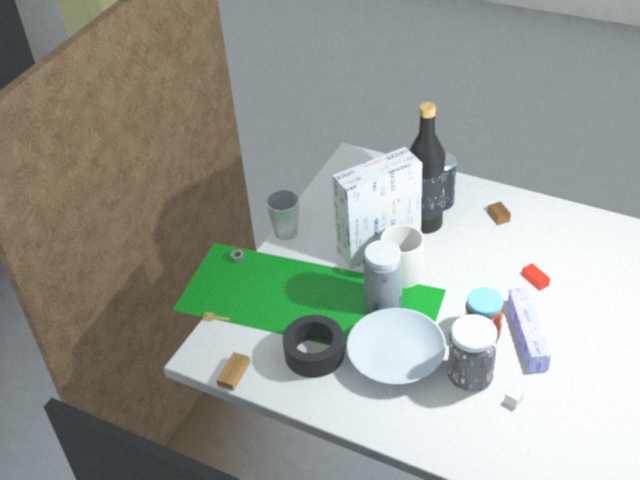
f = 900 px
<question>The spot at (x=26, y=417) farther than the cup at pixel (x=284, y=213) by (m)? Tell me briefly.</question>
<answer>Just about 0.69 m.</answer>
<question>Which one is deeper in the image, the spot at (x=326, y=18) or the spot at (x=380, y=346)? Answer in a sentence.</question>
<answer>The spot at (x=326, y=18) is deeper.</answer>
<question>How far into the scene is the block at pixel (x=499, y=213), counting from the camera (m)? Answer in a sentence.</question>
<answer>It's roughly 1.92 m from the lens.</answer>
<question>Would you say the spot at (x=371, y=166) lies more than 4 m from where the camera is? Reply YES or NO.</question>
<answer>NO.</answer>
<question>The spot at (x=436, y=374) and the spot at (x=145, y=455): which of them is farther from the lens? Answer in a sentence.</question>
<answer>The spot at (x=436, y=374) is more distant.</answer>
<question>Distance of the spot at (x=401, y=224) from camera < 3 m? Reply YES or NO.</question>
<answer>YES.</answer>
